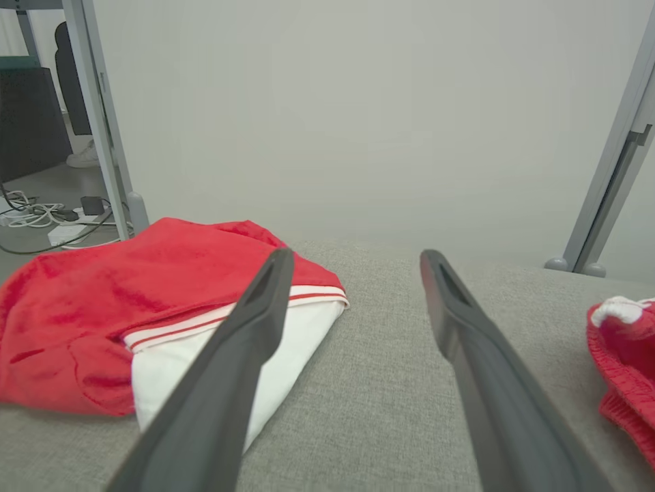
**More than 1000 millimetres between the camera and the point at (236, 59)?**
no

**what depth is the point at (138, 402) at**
~191 millimetres

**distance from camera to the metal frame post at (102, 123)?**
~866 millimetres

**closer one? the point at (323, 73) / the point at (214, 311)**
the point at (214, 311)

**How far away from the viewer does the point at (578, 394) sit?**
~199 millimetres

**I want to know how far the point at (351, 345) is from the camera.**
~247 millimetres

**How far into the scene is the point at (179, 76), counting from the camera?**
~690 millimetres

